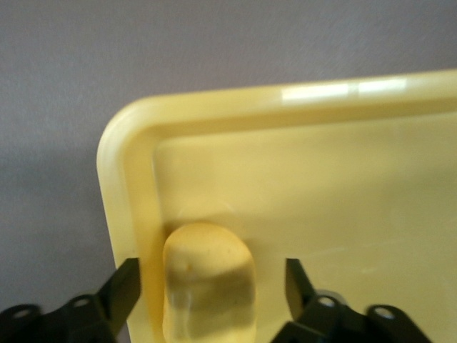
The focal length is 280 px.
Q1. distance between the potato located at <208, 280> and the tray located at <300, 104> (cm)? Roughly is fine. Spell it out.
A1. Twelve centimetres.

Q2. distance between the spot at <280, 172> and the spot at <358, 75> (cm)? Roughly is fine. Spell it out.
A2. Eight centimetres.

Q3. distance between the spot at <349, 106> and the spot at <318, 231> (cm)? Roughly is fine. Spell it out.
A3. Nine centimetres.

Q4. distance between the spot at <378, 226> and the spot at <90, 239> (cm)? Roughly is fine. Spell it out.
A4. Twenty centimetres.

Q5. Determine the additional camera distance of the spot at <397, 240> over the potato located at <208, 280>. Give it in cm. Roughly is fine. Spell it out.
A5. Four centimetres.

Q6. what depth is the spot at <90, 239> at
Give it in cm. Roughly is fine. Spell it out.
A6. Nineteen centimetres.

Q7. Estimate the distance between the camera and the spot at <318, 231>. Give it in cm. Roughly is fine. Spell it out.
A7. Twenty centimetres.

